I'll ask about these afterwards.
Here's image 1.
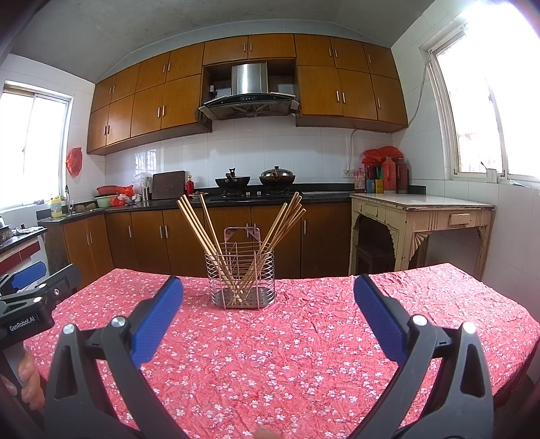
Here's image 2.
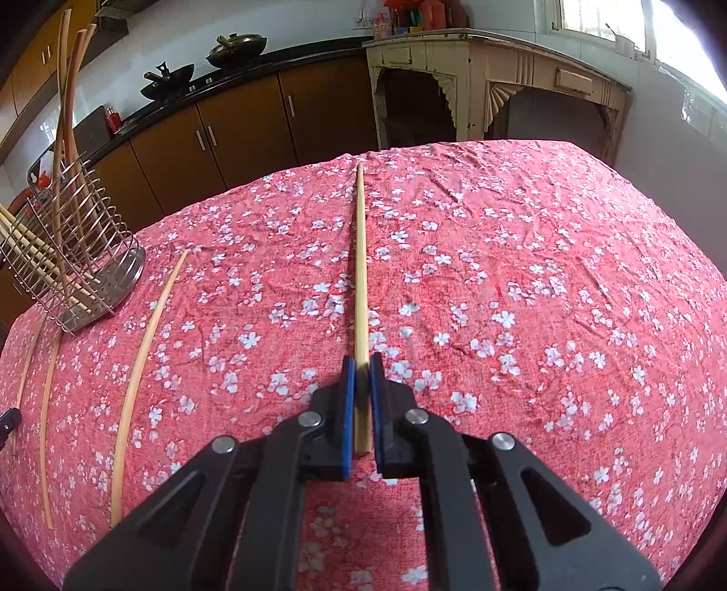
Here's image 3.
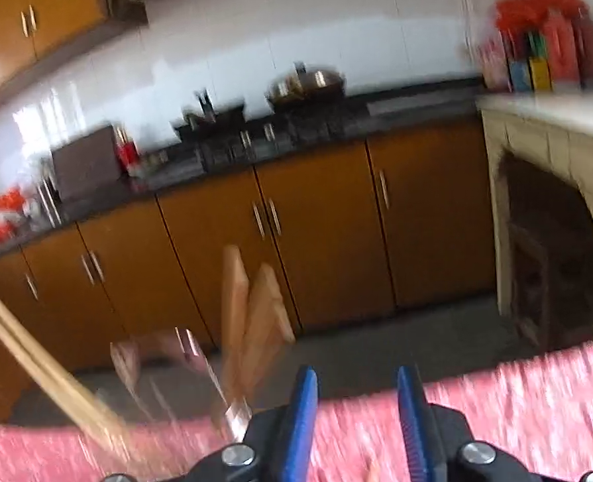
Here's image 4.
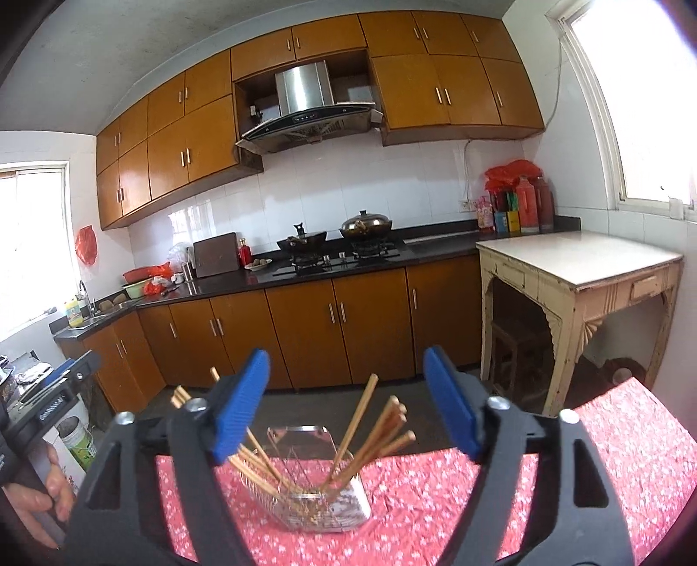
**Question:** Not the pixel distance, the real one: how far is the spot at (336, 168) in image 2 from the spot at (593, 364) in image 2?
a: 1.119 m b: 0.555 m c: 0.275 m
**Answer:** c

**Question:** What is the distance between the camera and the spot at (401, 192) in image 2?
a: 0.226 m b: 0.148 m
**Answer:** a

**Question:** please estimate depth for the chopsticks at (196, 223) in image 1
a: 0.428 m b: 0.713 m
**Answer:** a

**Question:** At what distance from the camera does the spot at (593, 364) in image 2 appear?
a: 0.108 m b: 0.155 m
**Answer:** a

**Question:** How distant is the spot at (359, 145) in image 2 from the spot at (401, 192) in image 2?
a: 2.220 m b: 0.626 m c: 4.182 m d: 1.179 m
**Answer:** d

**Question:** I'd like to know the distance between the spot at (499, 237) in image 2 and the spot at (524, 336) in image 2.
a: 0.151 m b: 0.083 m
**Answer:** b

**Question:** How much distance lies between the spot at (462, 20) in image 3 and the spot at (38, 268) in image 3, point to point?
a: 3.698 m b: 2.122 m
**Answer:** b

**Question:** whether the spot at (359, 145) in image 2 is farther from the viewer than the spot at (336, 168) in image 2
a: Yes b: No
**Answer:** a

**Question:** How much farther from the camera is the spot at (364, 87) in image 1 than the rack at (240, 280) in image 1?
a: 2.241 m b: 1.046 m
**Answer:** b

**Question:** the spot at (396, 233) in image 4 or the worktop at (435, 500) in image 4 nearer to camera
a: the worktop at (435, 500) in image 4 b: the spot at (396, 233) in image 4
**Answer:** a

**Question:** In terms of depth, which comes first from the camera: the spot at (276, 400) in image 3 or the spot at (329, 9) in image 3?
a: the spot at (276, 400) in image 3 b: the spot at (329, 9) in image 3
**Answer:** a

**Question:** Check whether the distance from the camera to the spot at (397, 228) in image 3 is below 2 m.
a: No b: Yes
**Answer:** b

